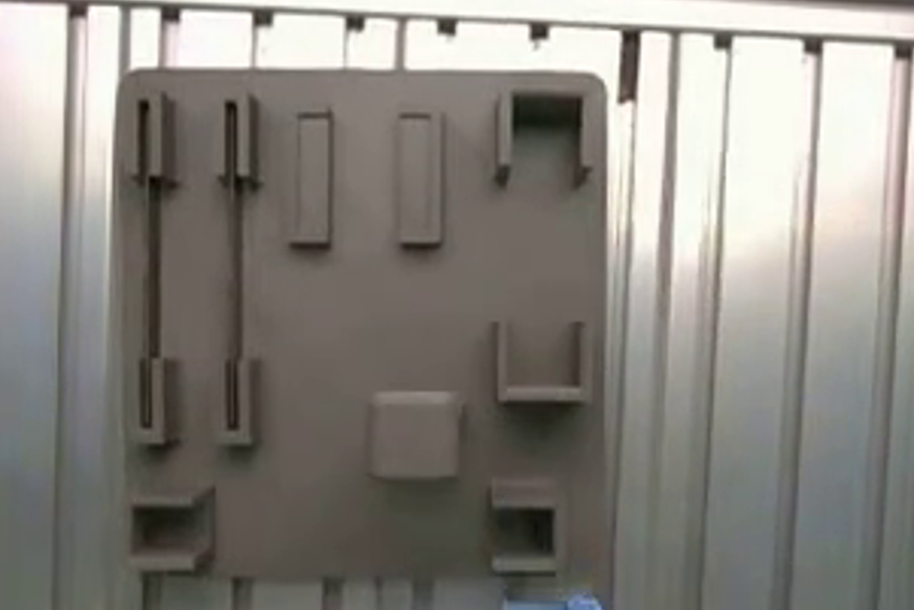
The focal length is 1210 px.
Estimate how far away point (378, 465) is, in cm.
38.3
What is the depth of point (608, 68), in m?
0.522
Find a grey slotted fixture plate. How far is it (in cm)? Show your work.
Pixel: (362, 274)
Edges: (362, 74), (362, 575)
Size in pixels = 575 - 74 = 501 px
Physical size ≈ 21.5 cm
Distance = focal length · physical size / size in pixels = 1210 · 21.5 / 501 = 51.9 cm
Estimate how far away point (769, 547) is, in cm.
53.3
